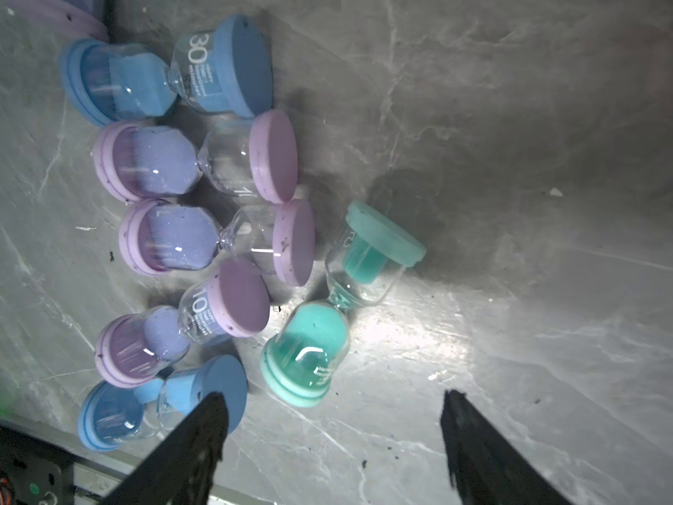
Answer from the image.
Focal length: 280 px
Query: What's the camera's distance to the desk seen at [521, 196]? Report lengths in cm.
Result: 15
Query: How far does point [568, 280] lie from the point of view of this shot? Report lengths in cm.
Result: 16
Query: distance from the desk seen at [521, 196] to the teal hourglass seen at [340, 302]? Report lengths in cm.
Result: 11
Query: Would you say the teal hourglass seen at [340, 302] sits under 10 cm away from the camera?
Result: No.
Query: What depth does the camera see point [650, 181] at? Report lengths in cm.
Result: 14
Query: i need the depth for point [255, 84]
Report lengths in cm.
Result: 14
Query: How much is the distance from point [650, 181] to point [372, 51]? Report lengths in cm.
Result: 15
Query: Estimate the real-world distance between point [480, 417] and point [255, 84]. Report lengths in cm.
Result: 16
